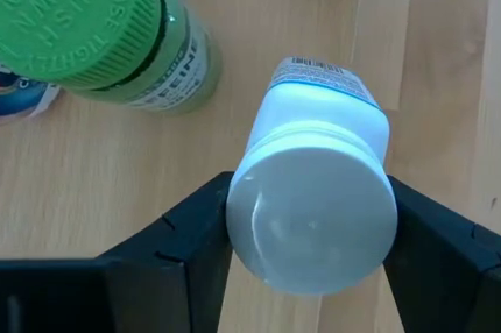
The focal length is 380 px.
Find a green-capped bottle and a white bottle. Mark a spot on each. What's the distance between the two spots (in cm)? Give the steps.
Green-capped bottle: pixel (73, 13), depth ≈ 10.0 cm
White bottle: pixel (312, 193), depth ≈ 8.5 cm
Gap in the image plane ≈ 7.7 cm
Depth gap = 10.0 - 8.5 = 1.5 cm
Straight-line distance = sqrt(gap in the image plane^2 + depth gap^2) = sqrt(7.7^2 + 1.5^2) = 7.8 cm
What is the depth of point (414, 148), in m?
0.23
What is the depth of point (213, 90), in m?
0.19
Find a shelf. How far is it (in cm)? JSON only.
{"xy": [429, 19], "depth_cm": 23.5}
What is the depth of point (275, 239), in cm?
8.7
